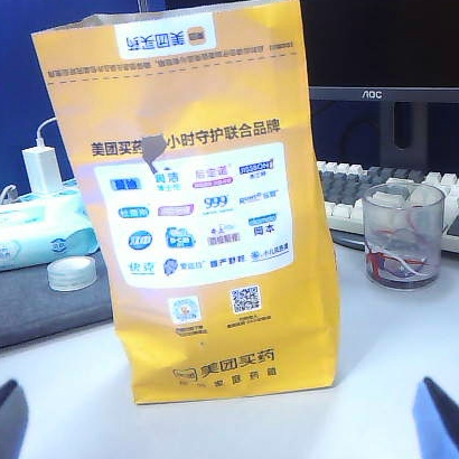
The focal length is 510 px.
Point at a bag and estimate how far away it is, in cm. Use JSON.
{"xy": [180, 105], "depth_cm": 29.4}
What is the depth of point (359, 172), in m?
0.70
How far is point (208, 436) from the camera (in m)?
0.35
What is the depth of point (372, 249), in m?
0.51
